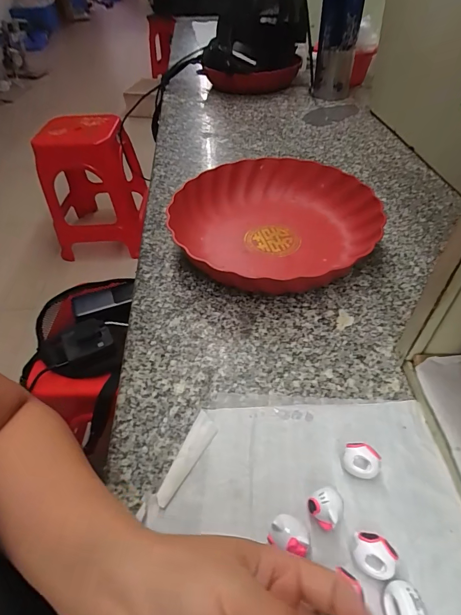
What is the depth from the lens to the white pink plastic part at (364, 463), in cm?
24.6
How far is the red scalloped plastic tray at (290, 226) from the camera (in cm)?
42.8
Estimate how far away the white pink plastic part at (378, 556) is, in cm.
21.0
